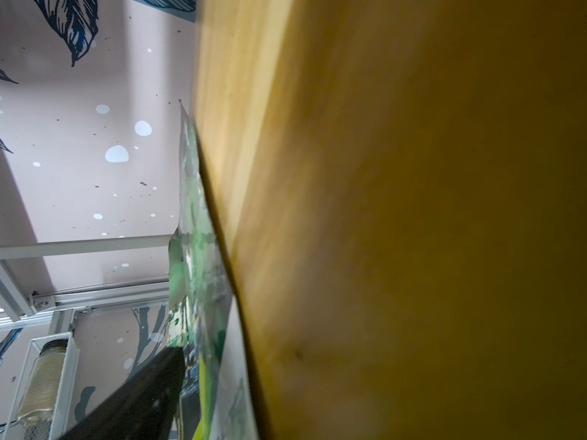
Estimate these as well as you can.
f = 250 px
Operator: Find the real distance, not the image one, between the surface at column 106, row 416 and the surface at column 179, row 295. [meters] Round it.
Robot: About 0.10 m
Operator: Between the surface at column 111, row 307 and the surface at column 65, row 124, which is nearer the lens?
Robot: The surface at column 65, row 124
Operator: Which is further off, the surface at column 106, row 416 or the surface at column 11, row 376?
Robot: The surface at column 11, row 376
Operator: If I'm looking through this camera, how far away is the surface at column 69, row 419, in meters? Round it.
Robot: About 0.45 m
